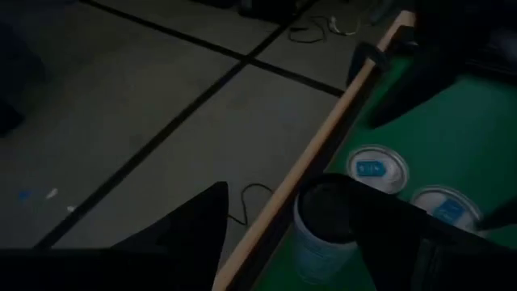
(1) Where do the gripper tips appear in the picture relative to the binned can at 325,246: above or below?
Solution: The gripper tips appear above the binned can at 325,246 in the picture.
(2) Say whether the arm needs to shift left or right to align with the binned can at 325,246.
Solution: Relative to my fingers, the binned can at 325,246 is on my right.
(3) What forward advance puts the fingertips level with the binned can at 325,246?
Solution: Along where the gripper points, the separation between its tips and the binned can at 325,246 is 4.9 centimetres.
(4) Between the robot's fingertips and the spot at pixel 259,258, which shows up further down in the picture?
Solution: The spot at pixel 259,258 is further down in the picture.
